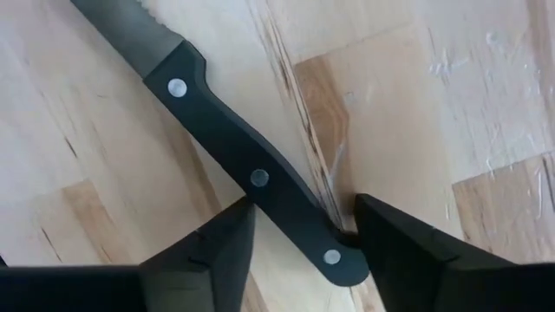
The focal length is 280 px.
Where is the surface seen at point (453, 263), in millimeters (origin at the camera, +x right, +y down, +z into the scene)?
(35, 22, 57)

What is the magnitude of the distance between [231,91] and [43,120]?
71 mm

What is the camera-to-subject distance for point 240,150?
0.306 feet

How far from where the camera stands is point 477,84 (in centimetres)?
10.1

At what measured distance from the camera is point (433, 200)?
112 mm

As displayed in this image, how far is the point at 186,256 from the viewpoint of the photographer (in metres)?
0.061

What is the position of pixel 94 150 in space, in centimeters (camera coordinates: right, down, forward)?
(-7.2, -0.2, 10.5)

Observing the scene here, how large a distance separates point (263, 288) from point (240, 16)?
0.355 feet

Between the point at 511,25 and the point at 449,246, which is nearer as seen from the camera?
the point at 449,246

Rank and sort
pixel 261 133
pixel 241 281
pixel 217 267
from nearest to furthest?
pixel 217 267
pixel 241 281
pixel 261 133

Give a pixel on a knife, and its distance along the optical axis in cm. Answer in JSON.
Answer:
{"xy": [252, 177], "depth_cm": 9.5}

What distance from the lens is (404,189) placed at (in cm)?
11.1

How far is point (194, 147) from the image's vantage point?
105mm

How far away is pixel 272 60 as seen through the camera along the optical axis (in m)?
0.099

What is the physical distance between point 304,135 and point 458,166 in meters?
0.062

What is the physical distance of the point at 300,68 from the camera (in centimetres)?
9.9

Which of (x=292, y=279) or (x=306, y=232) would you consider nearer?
(x=306, y=232)

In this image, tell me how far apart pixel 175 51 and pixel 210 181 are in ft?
0.157
